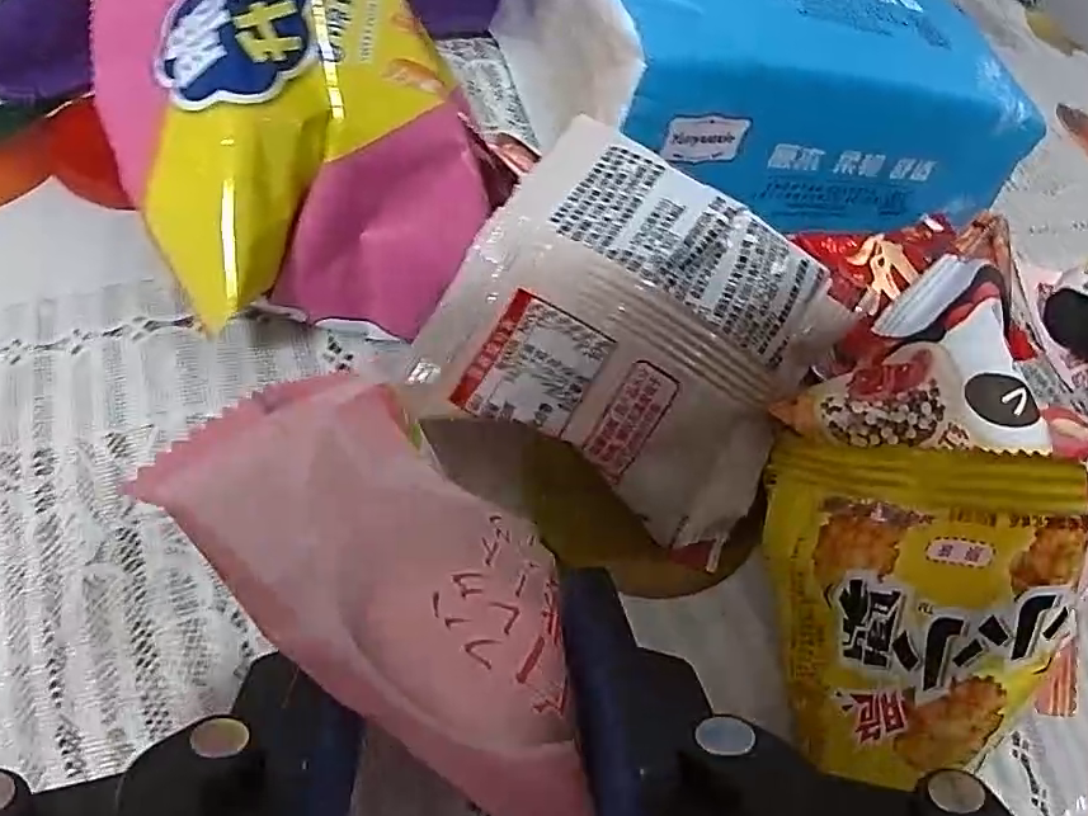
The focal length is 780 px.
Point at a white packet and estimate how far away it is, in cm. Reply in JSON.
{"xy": [635, 321], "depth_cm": 13.1}
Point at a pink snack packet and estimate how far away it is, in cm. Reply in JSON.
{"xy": [405, 588], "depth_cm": 9.1}
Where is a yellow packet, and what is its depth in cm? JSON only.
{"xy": [938, 613], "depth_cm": 9.5}
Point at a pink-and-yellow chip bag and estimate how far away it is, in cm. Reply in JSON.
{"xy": [278, 118], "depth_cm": 12.7}
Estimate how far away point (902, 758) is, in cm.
9.7
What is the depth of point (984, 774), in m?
0.128
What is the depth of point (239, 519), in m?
0.082
